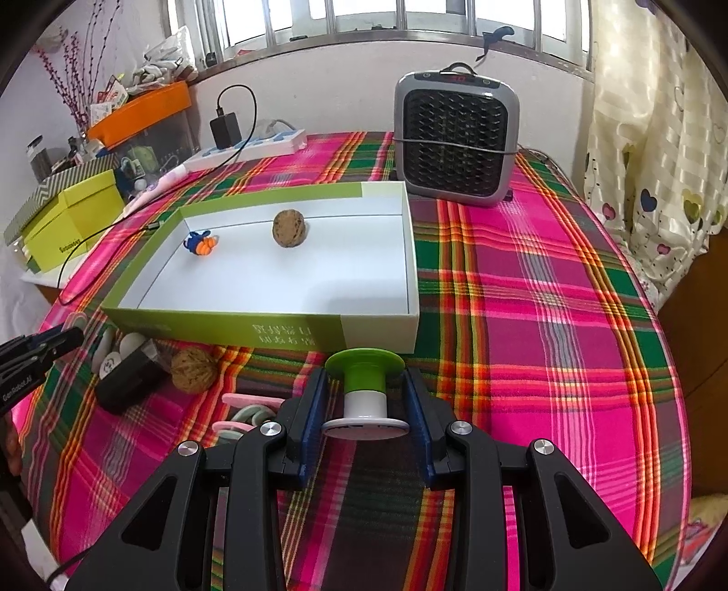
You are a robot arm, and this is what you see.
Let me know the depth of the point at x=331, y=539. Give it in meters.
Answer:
0.095 meters
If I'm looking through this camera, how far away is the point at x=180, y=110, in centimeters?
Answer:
42.3 centimeters
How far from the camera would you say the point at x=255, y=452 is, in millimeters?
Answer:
67 millimeters
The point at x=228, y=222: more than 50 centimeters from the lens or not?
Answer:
No
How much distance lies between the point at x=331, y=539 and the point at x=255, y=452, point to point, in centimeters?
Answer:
7.4 centimeters
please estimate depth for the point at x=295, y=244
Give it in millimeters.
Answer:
224 millimeters
